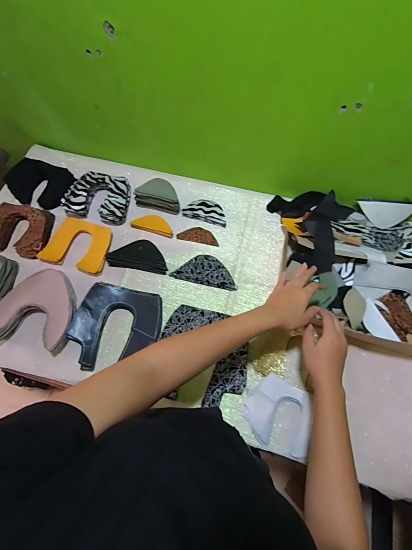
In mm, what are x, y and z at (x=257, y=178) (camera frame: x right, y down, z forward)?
(139, -260, 756)

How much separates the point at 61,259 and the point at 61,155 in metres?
0.394

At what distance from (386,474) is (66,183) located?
99.6 cm

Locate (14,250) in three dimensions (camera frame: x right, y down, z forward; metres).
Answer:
(-0.496, -0.063, 0.726)

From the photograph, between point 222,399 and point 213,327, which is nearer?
point 213,327

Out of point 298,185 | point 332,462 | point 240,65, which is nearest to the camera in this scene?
point 332,462

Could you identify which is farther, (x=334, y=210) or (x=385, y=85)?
(x=334, y=210)

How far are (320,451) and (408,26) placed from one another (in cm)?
62.4

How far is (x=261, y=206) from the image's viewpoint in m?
0.765

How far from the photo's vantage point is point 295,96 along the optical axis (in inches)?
21.47

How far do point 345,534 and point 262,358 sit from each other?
30.0 cm

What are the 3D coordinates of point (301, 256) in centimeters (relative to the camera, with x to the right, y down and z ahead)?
(21.7, -4.3, 63.9)

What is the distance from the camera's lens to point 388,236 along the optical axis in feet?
2.183

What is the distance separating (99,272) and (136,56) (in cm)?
46.3

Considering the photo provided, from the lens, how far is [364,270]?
617 mm

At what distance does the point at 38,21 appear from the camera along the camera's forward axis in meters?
0.569

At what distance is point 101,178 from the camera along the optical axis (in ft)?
2.510

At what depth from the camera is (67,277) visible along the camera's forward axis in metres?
0.673

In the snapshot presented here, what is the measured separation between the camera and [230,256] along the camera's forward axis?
2.339 feet

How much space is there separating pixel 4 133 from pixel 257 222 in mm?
840

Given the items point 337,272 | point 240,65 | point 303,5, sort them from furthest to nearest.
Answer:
point 337,272, point 240,65, point 303,5

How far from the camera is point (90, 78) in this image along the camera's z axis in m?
0.631

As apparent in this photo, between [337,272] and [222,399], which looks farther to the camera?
[337,272]
